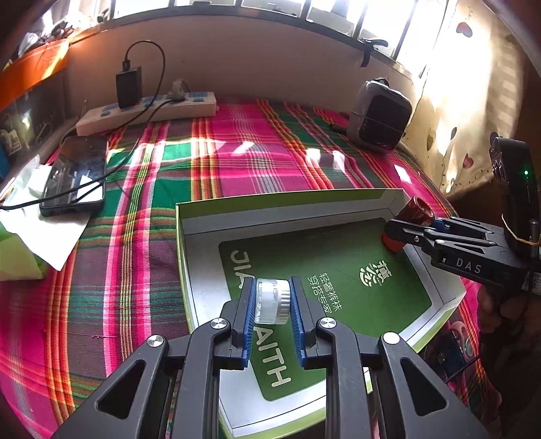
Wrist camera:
Query: Which is nearer to the camera, would you say: the spot at pixel x=289, y=284 or the spot at pixel x=343, y=273?
Result: The spot at pixel x=289, y=284
Query: Which is nearer to the camera, would you say: the spot at pixel x=305, y=231 or the spot at pixel x=200, y=232?
Result: The spot at pixel x=200, y=232
Query: Which is nearer to the camera, would you say: the spot at pixel x=308, y=325 or the spot at pixel x=96, y=205?
Result: The spot at pixel x=308, y=325
Query: Let me know the depth of the spot at pixel x=436, y=162.
Result: 441 mm
Query: Checking: how far is the spot at pixel x=200, y=232 from the spot at pixel x=343, y=273?
Result: 120 mm
Query: What distance separates the spot at pixel x=289, y=284 from the spot at pixel x=436, y=162?
Result: 616 mm
